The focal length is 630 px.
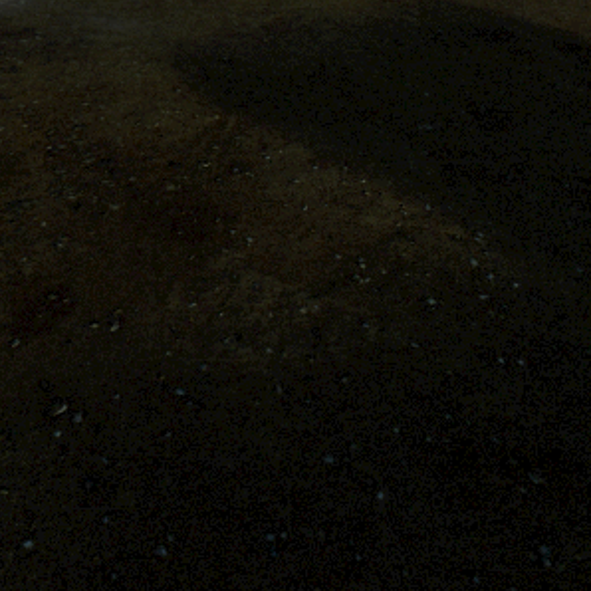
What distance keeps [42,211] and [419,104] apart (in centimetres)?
427

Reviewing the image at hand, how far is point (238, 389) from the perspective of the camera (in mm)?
3776

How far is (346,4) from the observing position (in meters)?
9.43

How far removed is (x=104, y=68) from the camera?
21.8 ft

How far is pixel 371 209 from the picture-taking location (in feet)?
17.4

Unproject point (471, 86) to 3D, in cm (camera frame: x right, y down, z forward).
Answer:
(203, -246, 768)

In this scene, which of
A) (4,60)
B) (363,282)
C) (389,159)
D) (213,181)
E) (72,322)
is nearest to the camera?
(72,322)

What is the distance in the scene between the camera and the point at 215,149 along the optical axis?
571cm

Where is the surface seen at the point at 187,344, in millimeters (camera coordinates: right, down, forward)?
(-690, 308, 3987)

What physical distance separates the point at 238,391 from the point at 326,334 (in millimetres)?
741

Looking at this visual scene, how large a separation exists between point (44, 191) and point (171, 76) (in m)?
2.49

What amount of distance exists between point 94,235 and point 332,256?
5.91 ft

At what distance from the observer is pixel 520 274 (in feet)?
16.1

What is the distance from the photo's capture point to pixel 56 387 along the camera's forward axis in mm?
3579

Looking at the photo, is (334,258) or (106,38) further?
(106,38)

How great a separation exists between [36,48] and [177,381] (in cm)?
523

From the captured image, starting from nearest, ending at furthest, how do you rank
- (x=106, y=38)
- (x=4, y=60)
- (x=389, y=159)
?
(x=389, y=159), (x=4, y=60), (x=106, y=38)

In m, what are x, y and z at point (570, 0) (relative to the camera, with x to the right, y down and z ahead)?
(4.33, -4.72, 10.61)

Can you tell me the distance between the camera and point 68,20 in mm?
7769

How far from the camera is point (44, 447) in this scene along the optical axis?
128 inches

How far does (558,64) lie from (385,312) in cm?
575

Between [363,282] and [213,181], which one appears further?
[213,181]

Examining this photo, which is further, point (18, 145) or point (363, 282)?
point (18, 145)
